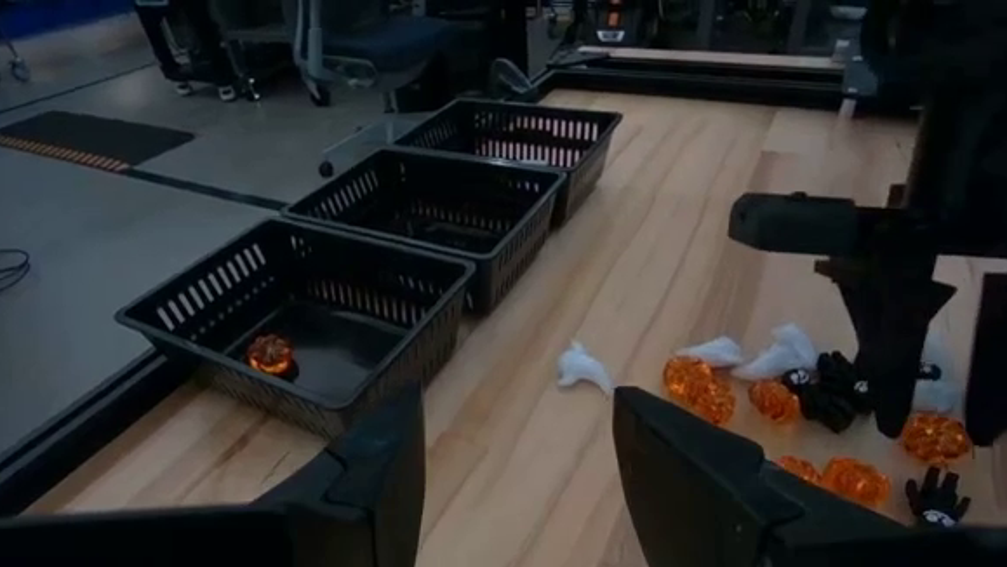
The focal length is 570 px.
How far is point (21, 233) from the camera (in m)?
2.325
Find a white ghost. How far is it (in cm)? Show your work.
Pixel: (580, 367)
Endpoints: (558, 362), (606, 371)
Span in pixels = √((606 - 558)² + (371 - 362)²) = 49 px
Real span ≈ 2.5 cm
Distance = focal length × real span / span in pixels = 570 × 2.5 / 49 = 29.1 cm
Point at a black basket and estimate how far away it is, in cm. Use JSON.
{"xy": [359, 296], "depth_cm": 34.6}
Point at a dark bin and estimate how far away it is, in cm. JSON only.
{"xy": [552, 138], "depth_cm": 46.6}
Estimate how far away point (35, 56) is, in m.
4.058
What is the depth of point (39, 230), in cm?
232.7
